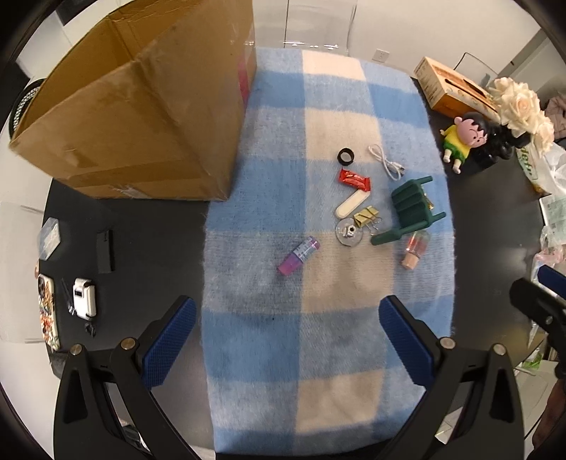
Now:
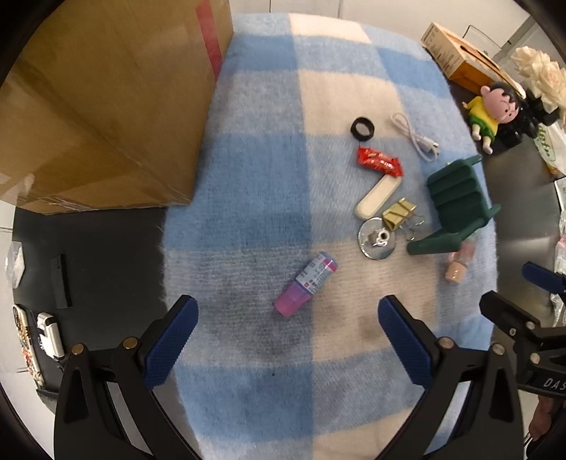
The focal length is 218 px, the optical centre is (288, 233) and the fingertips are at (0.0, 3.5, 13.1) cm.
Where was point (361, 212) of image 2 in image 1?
[338, 213]
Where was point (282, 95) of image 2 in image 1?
[292, 128]
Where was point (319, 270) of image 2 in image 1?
[308, 247]
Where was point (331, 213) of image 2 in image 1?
[318, 213]
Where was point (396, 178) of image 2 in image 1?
[365, 192]
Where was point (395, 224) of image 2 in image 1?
[361, 222]
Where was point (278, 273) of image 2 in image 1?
[282, 248]
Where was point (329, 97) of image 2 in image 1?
[325, 131]
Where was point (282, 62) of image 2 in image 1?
[294, 99]
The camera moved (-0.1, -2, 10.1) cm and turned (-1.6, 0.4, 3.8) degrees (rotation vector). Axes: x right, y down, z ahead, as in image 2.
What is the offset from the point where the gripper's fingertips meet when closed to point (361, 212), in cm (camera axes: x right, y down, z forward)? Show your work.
Same point in image 1: (338, 213)
Lens distortion: too large to triangulate
Depth ≈ 17.7 cm
Right of the camera ≈ 6.3 cm
Down from the camera ≈ -1.8 cm
Offset = (right, down, depth) - fingertips = (6.3, -1.8, 17.7) - (0.0, 3.5, 13.1) = (6.3, -5.3, 4.6) cm
Is that point where the fingertips would close? no
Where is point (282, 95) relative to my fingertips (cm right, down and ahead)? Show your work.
Same point in image 1: (292, 128)
Lens distortion: too large to triangulate
Depth ≈ 19.8 cm
Right of the camera ≈ -0.6 cm
Down from the camera ≈ -14.8 cm
Offset = (right, down, depth) - fingertips = (-0.6, -14.8, 19.8) - (0.0, 3.5, 13.1) = (-0.6, -18.3, 6.7) cm
Is that point where the fingertips would close? no
